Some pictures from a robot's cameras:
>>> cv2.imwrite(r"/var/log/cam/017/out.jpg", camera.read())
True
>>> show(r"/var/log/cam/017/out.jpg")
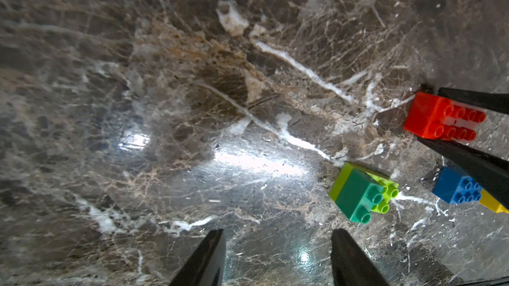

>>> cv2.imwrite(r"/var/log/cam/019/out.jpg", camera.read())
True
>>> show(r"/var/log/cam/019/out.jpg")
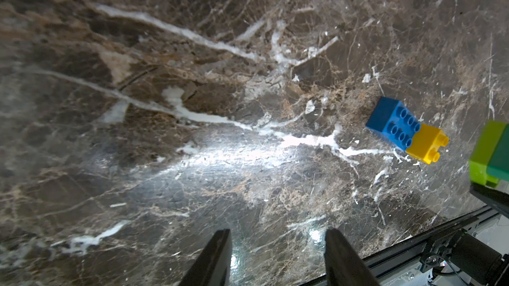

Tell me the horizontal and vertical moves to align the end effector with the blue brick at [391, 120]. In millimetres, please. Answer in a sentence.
Go 106 millimetres to the right and 6 millimetres up.

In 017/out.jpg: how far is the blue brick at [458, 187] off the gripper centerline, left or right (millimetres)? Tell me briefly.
About 186 millimetres to the right, I think.

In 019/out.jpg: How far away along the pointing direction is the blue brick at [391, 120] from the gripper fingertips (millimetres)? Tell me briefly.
Around 107 millimetres forward.

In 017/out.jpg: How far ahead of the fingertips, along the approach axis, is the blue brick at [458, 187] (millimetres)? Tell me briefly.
96 millimetres or so.

